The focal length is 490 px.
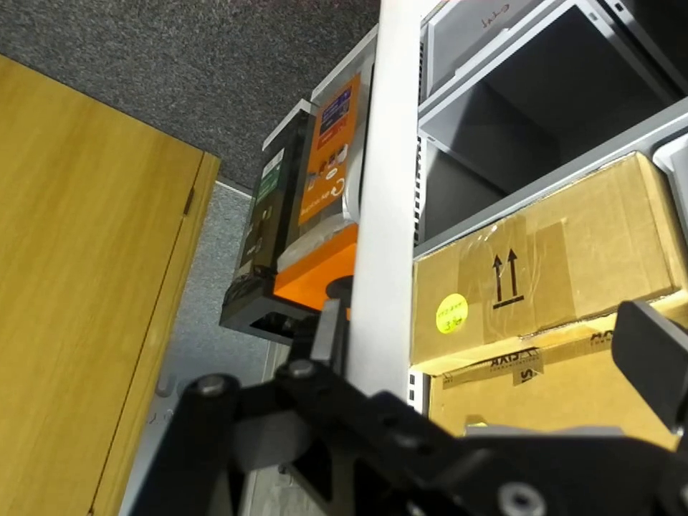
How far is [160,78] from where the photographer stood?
1537 millimetres

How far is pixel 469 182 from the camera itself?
1116 millimetres

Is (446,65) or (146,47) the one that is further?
(146,47)

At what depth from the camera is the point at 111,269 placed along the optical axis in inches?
57.87

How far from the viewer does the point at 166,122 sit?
1.698 metres

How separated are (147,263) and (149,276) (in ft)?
0.138

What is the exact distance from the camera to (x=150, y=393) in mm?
1407

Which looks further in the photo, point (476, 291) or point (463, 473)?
point (476, 291)

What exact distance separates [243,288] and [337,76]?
2.124ft

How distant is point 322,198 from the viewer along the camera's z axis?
3.744 feet

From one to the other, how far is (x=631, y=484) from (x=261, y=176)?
61.35 inches

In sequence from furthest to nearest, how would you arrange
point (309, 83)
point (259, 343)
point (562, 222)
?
point (259, 343) > point (309, 83) > point (562, 222)

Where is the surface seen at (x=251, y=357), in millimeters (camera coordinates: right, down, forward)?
(-313, 339, 1704)

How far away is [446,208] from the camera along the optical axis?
40.14 inches

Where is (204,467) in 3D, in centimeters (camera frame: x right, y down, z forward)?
(-2.4, 3.6, 8.6)

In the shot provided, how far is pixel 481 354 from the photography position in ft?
2.279

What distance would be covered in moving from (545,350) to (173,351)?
1232mm
